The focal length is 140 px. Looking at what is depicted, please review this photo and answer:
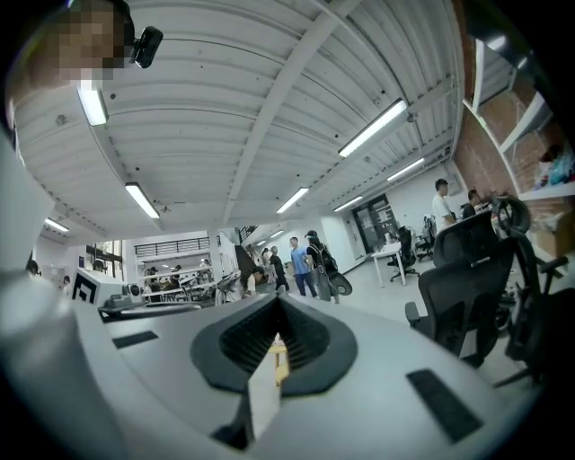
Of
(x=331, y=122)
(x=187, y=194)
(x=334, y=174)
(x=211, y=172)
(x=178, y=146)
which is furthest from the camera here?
(x=334, y=174)

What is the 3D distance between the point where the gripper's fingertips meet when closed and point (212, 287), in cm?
356.9

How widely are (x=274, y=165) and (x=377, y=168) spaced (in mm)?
3030

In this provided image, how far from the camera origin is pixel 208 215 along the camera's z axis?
3445mm

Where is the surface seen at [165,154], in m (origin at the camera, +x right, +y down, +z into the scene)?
(-1.629, -1.077, 1.426)

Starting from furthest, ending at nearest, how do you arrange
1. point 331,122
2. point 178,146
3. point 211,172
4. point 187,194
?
point 187,194
point 211,172
point 331,122
point 178,146

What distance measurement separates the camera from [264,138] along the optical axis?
1760mm

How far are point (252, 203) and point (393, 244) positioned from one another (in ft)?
11.967

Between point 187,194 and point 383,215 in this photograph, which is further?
point 383,215

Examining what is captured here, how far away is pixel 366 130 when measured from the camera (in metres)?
1.400

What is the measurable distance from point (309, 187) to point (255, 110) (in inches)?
95.93

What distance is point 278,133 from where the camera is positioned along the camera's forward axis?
172.0cm

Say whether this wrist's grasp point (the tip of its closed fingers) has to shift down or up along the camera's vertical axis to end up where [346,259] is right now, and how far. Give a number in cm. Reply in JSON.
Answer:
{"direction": "down", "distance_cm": 97.8}

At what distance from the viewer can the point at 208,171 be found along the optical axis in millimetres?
2062

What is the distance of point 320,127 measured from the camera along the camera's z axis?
1725mm

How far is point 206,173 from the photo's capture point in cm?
209.9

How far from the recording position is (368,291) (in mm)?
2453

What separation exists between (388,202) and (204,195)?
18.580ft

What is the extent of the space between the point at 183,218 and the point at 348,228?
5437 millimetres

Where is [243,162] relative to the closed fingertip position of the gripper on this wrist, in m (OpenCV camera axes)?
(-0.586, -1.134, 1.856)

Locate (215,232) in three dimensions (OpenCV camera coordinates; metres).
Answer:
(-1.887, 0.044, 3.688)

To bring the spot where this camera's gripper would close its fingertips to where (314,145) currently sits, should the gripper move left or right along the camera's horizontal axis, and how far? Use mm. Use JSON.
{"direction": "right", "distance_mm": 581}

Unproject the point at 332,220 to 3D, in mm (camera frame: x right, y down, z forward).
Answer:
(1934, -377, 4831)

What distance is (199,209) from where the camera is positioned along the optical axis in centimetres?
303.5

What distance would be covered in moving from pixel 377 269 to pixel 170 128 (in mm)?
4155

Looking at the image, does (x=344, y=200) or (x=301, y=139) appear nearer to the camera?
(x=301, y=139)
